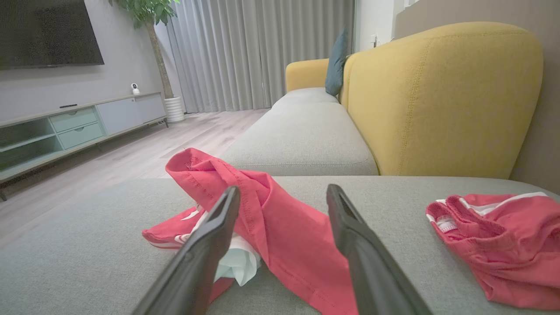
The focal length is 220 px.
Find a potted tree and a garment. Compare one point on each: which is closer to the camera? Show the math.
Potted tree: pixel (150, 12), depth: about 276.9 cm
Garment: pixel (282, 226), depth: about 22.4 cm
Depths: 22.4 < 276.9
Closer: garment
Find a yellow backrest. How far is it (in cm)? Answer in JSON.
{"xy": [442, 88], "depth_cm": 47.3}
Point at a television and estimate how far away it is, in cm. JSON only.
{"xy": [47, 36], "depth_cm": 179.8}
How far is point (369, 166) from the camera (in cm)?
67.1
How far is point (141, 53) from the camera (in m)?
3.02
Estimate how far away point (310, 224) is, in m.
0.23
